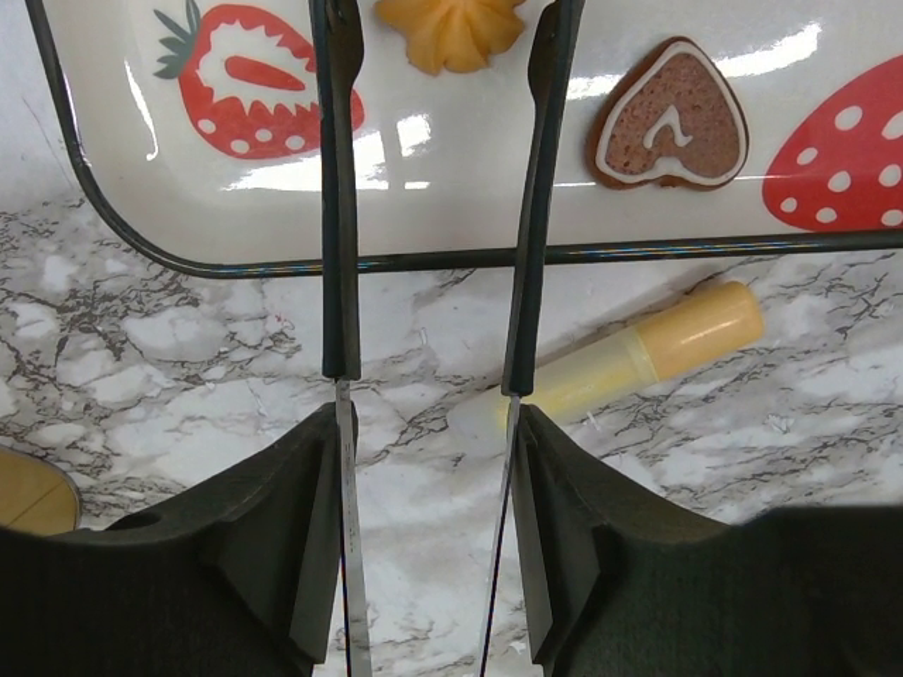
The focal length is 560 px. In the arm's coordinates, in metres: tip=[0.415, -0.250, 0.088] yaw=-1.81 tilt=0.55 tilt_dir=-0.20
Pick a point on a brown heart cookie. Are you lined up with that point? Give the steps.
Brown heart cookie: at (669, 127)
Where the gripper would land: (442, 338)
Error right in the image ≈ 0.072 m
Error up in the image ≈ 0.075 m
Image right, in the arm's axes = (cos(yaw), sin(yaw)) = (cos(-1.81), sin(-1.81)) = (-0.237, -0.972)
Image up, in the arm's axes = (-sin(yaw), cos(yaw)) = (0.972, -0.237)
Move = error right × image right + error up × image up = 0.072 × (-0.237, -0.972) + 0.075 × (0.972, -0.237) = (0.056, -0.088) m
Target = tip + move = (0.415, -0.250) + (0.056, -0.088) = (0.471, -0.338) m
Distance to move = √(0.056² + (-0.088)²) = 0.104 m
Lined up (within 0.02 m)? 0.104 ≥ 0.02, so no
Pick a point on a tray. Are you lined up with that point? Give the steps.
Tray: at (202, 172)
Where the gripper would land: (442, 338)
Error right in the image ≈ -0.082 m
Error up in the image ≈ 0.061 m
Image right, in the arm's axes = (cos(yaw), sin(yaw)) = (cos(-1.81), sin(-1.81)) = (-0.237, -0.972)
Image up, in the arm's axes = (-sin(yaw), cos(yaw)) = (0.972, -0.237)
Move = error right × image right + error up × image up = -0.082 × (-0.237, -0.972) + 0.061 × (0.972, -0.237) = (0.079, 0.065) m
Target = tip + move = (0.415, -0.250) + (0.079, 0.065) = (0.494, -0.185) m
Distance to move = √(0.079² + 0.065²) = 0.102 m
Lined up (within 0.02 m)? 0.102 ≥ 0.02, so no
